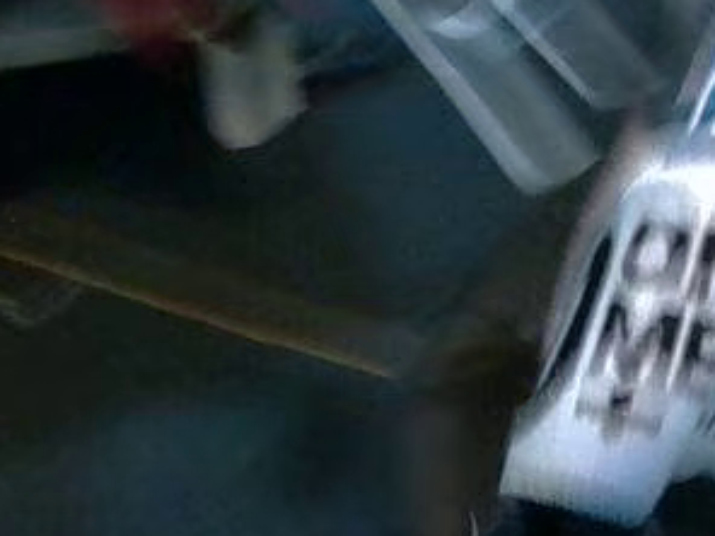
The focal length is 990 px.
**Question:** Between pixel [59, 440] and pixel [535, 435], which is nearer the lens?
**Answer:** Pixel [535, 435]

**Question:** What's the camera's distance to pixel [617, 274]?
**Answer:** Roughly 7.0cm

**Question:** Checking: how far is pixel [532, 423] from my camera right now?
**Answer:** Roughly 7.9cm

**Question:** Say the depth of pixel [646, 339].
**Answer:** Roughly 7.1cm

**Question:** I want to know how far pixel [595, 370] is from the camera.
**Answer:** Roughly 7.3cm

**Question:** the depth at pixel [648, 373]?
**Answer:** Roughly 7.2cm

